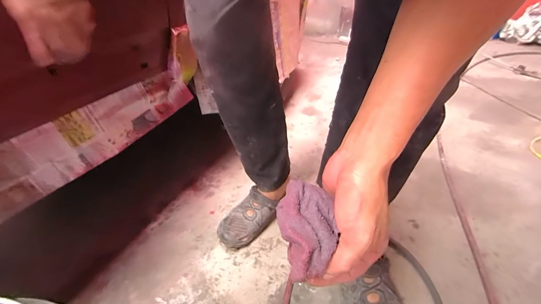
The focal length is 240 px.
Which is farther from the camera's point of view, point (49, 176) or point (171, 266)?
point (171, 266)

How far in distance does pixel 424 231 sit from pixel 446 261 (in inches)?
2.98

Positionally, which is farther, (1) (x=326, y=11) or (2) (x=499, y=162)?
(1) (x=326, y=11)

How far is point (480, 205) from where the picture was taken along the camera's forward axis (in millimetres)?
652

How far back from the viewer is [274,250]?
59.4 cm

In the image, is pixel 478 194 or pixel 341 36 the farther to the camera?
pixel 341 36

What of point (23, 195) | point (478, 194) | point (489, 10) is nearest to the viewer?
point (489, 10)

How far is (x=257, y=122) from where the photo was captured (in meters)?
0.477

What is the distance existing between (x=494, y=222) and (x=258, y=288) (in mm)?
615

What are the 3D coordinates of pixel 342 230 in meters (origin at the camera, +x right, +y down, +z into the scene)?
(0.066, 0.071, 0.215)

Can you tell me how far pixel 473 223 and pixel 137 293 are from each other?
2.809 feet

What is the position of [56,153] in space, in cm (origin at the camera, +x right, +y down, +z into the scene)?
(-41.4, 0.3, 45.6)

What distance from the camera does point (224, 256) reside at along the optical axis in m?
0.590

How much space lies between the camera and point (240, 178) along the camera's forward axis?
0.804 meters

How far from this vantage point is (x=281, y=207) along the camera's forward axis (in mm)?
249

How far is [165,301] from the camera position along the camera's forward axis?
0.520 m

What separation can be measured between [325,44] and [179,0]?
173.0 centimetres

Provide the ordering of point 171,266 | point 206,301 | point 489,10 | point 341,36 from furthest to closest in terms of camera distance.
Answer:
point 341,36 → point 171,266 → point 206,301 → point 489,10

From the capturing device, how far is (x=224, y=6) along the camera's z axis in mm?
337

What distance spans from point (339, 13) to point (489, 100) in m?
1.469

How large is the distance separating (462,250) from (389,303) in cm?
25.5

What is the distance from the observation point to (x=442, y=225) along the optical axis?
1.990ft

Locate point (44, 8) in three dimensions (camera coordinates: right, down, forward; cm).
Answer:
(-32.0, -20.3, 33.3)
